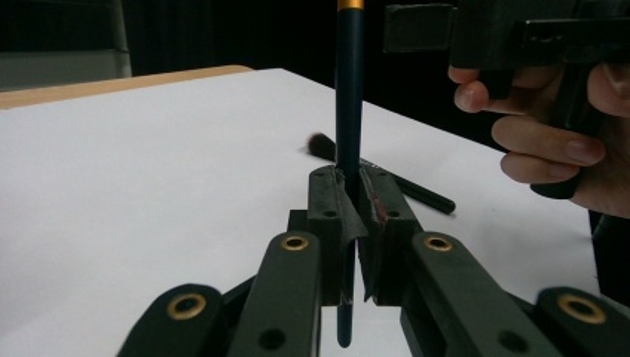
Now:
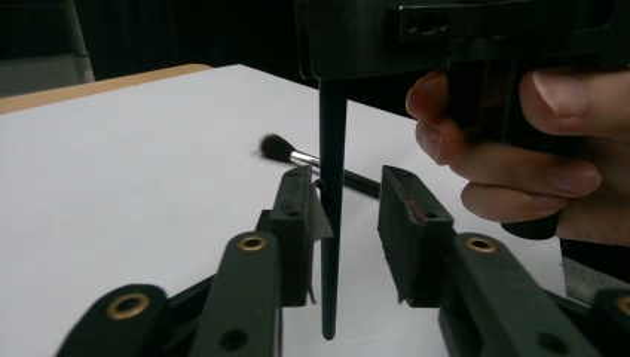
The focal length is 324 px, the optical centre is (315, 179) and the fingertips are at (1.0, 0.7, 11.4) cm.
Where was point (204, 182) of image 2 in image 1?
[257, 172]
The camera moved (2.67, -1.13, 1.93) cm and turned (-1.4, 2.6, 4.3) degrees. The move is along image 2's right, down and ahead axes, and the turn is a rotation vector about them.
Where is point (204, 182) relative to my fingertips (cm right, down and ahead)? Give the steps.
In image 1: (257, 172)
Lens distortion: small
With the camera's turn undone = (257, 172) rotated by (1.4, -2.6, -4.3) degrees = (241, 169)
Disparity in x = 241 - 204 = 37 px
Pixels from centre = 241 - 315 = -74 px
Depth = (focal length * move right - pixels from centre * move ahead) / disparity = (324 * 2.67 - (-74) * 1.93) / 37 = (865.08 - (-142.82)) / 37 = 1007.9 / 37 = 27.2 cm
Right of the camera = (x - centre x) * depth / focal length = (204 - 315) * 27.2 / 324 = -9.3 cm
Down from the camera = (y - centre y) * depth / focal length = (182 - 179) * 27.2 / 324 = 0.3 cm
Offset = (right, down, depth) - fingertips = (-9.3, 0.3, 27.2) - (1.0, 0.7, 11.4) = (-10.3, -0.4, 15.8) cm
Between the fingers? no
